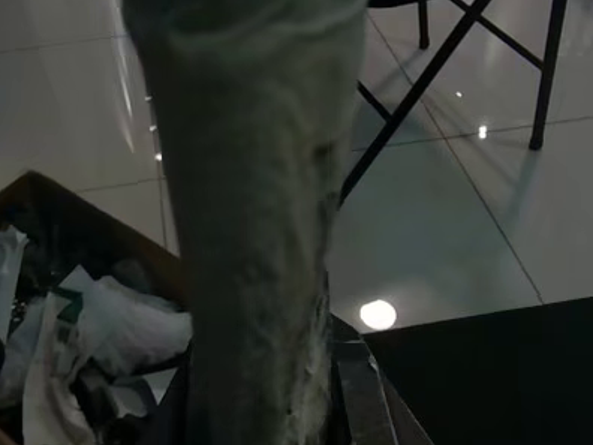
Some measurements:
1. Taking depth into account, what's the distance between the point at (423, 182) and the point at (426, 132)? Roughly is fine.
~5 inches.
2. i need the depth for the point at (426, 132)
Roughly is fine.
~42 inches.
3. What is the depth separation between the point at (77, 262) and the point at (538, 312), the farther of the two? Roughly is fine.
~5 inches.
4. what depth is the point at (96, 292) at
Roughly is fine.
~25 inches.
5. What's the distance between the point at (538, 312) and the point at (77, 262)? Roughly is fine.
~24 inches.
